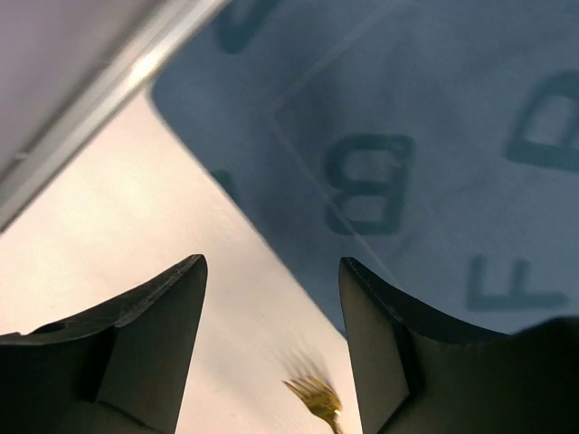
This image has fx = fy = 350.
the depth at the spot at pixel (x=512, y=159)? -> It's roughly 17.7 cm from the lens.
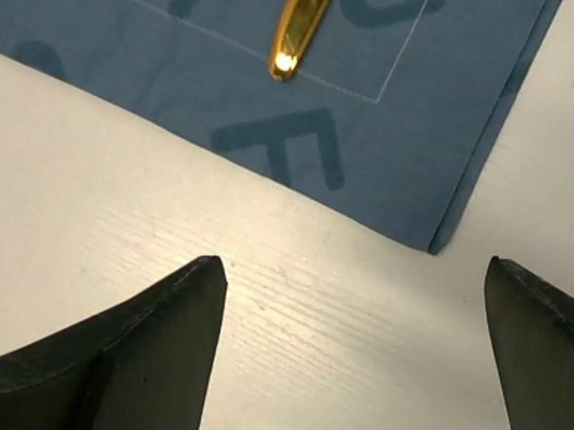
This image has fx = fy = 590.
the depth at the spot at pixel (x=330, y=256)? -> It's roughly 26.1 cm from the lens.
